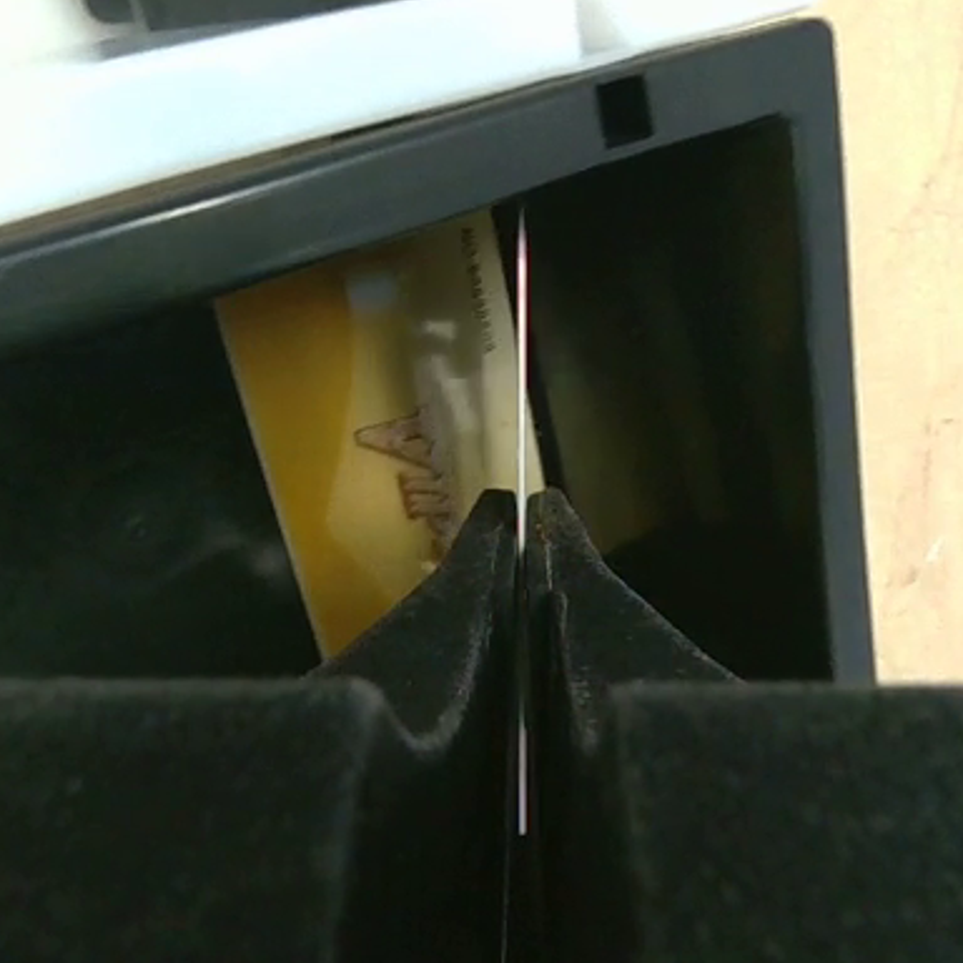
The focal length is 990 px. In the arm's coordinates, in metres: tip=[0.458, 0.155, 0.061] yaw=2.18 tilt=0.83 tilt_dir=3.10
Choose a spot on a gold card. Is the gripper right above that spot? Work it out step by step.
Gold card: pixel (374, 452)
Spot straight below the gripper: (391, 436)
Offset right in the image ≈ -0.003 m
Offset up in the image ≈ -0.003 m
Image right, in the arm's axes = (cos(yaw), sin(yaw)) = (cos(2.18), sin(2.18)) = (-0.572, 0.820)
Image up, in the arm's axes = (-sin(yaw), cos(yaw)) = (-0.820, -0.572)
Move = offset right × image right + offset up × image up = -0.003 × (-0.572, 0.820) + (-0.003) × (-0.820, -0.572) = (0.004, -0.001) m
Goal = tip + move = (0.458, 0.155) + (0.004, -0.001) = (0.462, 0.154) m
Length of the move = √(0.004² + (-0.001)²) = 0.004 m
Lined up (within 0.02 m)? 0.004 < 0.02, so yes
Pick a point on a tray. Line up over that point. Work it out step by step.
Tray: pixel (843, 339)
Spot straight below the gripper: (391, 436)
Offset right in the image ≈ 0.035 m
Offset up in the image ≈ 0.027 m
Image right, in the arm's axes = (cos(yaw), sin(yaw)) = (cos(2.18), sin(2.18)) = (-0.572, 0.820)
Image up, in the arm's axes = (-sin(yaw), cos(yaw)) = (-0.820, -0.572)
Move = offset right × image right + offset up × image up = 0.035 × (-0.572, 0.820) + 0.027 × (-0.820, -0.572) = (-0.042, 0.013) m
Goal = tip + move = (0.458, 0.155) + (-0.042, 0.013) = (0.416, 0.168) m
Length of the move = √((-0.042)² + 0.013²) = 0.044 m
Lined up before moving (within 0.02 m)? 0.044 ≥ 0.02, so no
